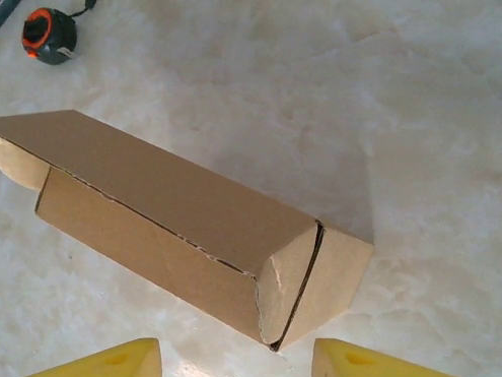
**Where in the image can you see the box?**
(162,225)

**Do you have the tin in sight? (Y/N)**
N

**Find a small round tape measure and give the pixel.**
(48,36)

